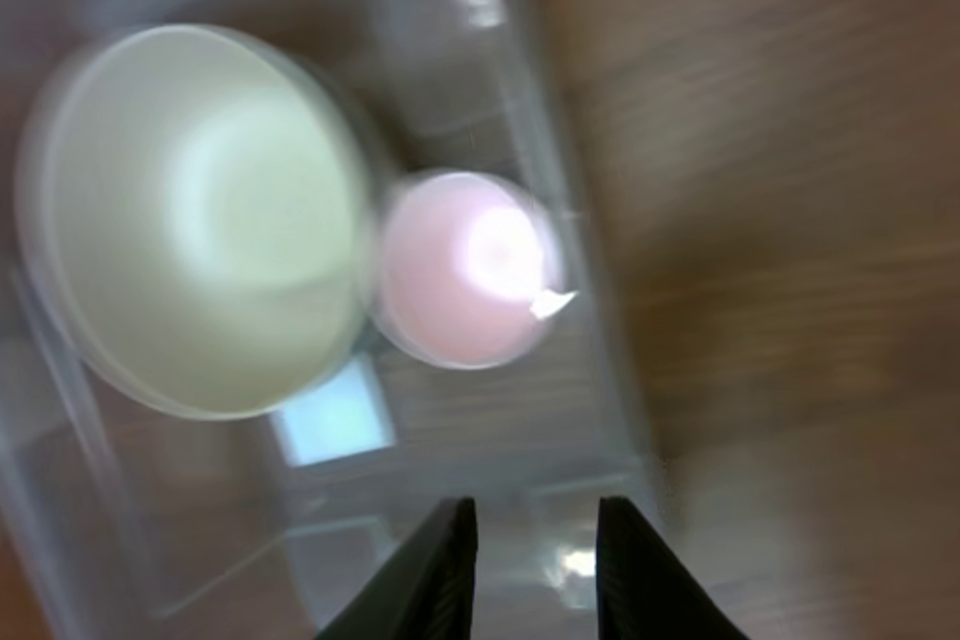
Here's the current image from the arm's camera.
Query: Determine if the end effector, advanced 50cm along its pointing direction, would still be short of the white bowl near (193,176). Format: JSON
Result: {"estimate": false}
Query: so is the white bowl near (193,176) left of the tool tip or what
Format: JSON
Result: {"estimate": true}
